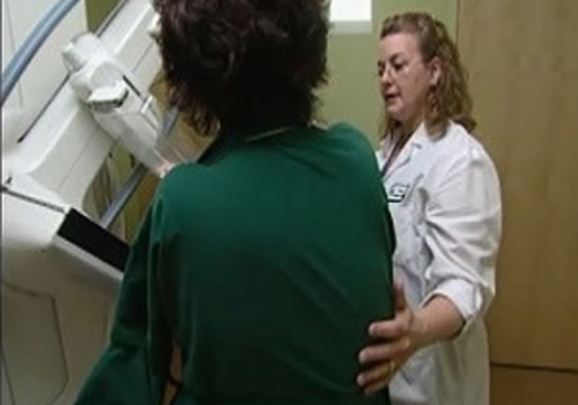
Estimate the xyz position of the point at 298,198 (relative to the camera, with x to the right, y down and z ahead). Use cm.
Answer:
(1, 0, 97)

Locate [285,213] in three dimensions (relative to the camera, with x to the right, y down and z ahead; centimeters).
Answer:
(0, 1, 95)

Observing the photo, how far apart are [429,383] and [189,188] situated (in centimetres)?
87

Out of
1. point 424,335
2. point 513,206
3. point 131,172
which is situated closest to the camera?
point 424,335

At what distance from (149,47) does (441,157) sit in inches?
24.2

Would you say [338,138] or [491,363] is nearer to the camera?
[338,138]

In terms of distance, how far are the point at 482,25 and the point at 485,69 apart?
143 mm

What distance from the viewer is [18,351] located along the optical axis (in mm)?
1314

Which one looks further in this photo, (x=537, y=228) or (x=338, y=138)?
(x=537, y=228)

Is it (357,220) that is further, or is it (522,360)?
(522,360)

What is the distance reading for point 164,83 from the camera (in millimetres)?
1065

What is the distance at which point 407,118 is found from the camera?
1.74 m

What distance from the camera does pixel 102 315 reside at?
4.69 ft

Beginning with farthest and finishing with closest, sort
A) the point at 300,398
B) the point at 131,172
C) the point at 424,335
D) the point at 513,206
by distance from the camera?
the point at 513,206, the point at 131,172, the point at 424,335, the point at 300,398

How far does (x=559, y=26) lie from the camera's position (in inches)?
97.7

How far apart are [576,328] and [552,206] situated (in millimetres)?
443

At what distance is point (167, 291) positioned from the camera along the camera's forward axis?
3.18 ft

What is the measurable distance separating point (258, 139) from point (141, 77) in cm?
53

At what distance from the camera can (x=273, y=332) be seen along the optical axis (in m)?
0.96

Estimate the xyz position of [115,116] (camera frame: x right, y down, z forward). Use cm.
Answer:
(-30, -15, 132)

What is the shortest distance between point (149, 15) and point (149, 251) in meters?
0.69

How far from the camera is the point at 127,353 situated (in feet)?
3.44

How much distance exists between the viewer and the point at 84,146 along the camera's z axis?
132cm
